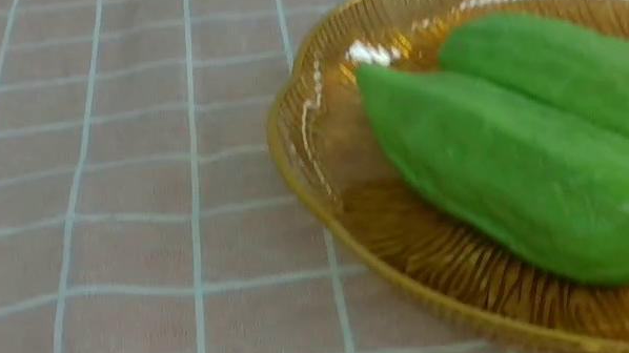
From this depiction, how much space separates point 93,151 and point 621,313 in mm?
214

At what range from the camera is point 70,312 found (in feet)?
1.04

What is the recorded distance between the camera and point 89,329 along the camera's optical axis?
309 mm

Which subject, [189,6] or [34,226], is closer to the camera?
[34,226]

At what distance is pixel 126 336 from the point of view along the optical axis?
0.31 meters

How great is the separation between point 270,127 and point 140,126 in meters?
0.09

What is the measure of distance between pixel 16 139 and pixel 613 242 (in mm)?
249

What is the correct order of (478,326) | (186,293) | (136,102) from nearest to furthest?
(478,326), (186,293), (136,102)

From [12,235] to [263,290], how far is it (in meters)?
0.10

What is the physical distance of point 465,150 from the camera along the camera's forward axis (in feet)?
1.03

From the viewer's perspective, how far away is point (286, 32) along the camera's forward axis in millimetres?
460

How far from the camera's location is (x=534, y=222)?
0.30 metres

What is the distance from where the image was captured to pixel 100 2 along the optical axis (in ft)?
1.64

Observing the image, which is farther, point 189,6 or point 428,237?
point 189,6

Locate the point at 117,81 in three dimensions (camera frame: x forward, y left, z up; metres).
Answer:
(0.436, 0.091, 0.044)

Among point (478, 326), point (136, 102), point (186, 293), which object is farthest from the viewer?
point (136, 102)

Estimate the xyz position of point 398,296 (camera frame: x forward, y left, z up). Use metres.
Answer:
(0.316, -0.027, -0.040)

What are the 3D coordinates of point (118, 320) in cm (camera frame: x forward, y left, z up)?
(31.2, 6.5, -4.8)

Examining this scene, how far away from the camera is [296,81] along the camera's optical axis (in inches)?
14.28

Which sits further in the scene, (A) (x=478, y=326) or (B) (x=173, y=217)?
(B) (x=173, y=217)

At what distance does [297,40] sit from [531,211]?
189mm

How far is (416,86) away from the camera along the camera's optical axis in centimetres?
33.8

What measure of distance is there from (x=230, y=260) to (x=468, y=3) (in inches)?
6.24
